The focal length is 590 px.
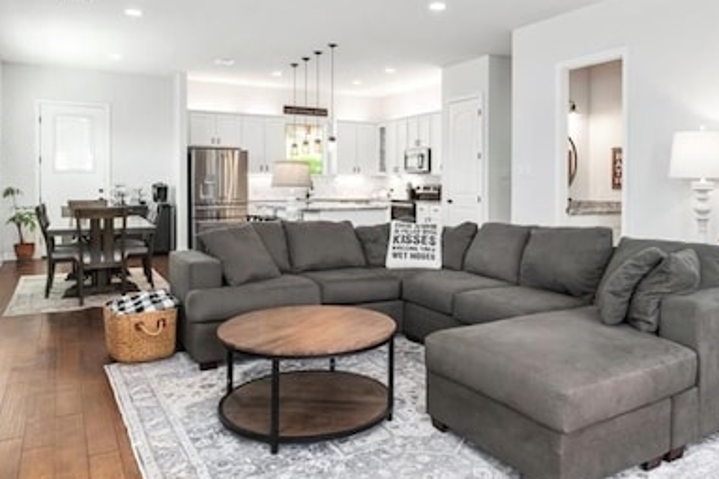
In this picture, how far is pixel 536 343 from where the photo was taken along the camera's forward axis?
2411mm

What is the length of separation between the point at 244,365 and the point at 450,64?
17.9 ft

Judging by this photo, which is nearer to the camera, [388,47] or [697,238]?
[697,238]

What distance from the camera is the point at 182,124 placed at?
28.3 ft

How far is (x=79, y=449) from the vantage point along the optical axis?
268 cm

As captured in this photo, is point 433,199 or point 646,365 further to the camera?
point 433,199

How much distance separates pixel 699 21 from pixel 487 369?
352 cm

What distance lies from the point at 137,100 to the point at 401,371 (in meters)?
7.19

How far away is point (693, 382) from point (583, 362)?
23.1 inches

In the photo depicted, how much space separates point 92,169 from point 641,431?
27.9ft

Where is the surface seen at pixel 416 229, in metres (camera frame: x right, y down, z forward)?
(0.46, -0.09, 4.64)

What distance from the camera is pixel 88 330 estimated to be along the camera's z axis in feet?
15.3

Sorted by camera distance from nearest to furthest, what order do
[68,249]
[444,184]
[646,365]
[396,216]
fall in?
[646,365], [68,249], [444,184], [396,216]

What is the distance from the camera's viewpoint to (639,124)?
475 cm

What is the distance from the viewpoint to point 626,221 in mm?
4924

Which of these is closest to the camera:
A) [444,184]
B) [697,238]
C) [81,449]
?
[81,449]

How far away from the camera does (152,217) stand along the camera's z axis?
8.94 metres

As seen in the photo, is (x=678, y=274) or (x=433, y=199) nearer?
(x=678, y=274)

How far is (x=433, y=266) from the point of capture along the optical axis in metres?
4.58

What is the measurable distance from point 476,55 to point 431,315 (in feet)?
14.3

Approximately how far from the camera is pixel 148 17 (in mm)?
5793

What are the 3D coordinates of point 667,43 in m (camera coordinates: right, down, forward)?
(2.46, -1.56, 4.45)

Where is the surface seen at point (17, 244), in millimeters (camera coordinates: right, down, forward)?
(-4556, 28, 8351)
